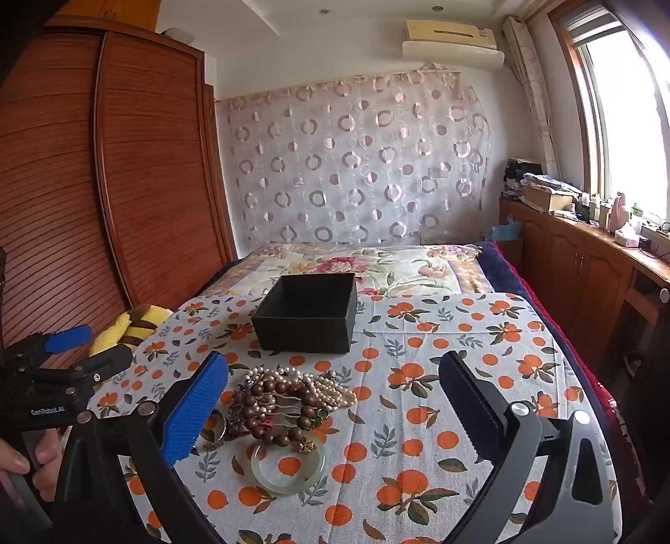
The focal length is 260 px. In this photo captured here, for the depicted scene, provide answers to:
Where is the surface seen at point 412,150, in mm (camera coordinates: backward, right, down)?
(-1822, 639, -1061)

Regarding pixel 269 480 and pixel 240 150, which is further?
pixel 240 150

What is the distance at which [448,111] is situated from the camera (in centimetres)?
160.1

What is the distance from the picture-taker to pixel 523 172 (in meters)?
1.477

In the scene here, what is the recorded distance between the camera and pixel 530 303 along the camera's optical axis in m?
0.771

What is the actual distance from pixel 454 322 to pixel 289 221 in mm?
2087

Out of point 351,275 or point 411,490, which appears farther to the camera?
point 351,275

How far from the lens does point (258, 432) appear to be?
0.206 meters

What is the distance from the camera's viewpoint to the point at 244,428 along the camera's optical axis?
227 mm

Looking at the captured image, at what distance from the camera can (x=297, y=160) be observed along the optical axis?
201.5 centimetres

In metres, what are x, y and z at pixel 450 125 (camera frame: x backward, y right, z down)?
(-1.650, 0.949, -1.271)

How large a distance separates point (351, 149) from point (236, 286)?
1.486 metres

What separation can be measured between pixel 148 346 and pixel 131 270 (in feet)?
2.053

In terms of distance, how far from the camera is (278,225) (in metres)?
2.293

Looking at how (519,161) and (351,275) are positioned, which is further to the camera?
(519,161)

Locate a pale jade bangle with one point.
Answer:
(289, 467)

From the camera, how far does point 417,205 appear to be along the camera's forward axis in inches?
79.26

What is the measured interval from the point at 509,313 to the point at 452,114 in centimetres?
201.7
